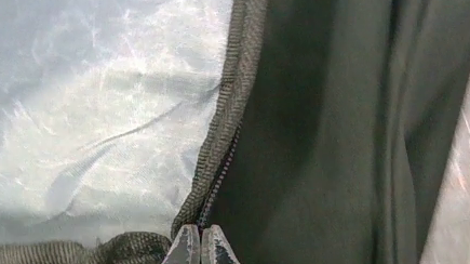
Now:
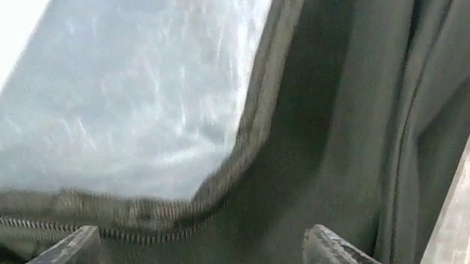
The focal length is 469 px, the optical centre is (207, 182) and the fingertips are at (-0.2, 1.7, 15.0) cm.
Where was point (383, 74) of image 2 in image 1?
[366, 72]
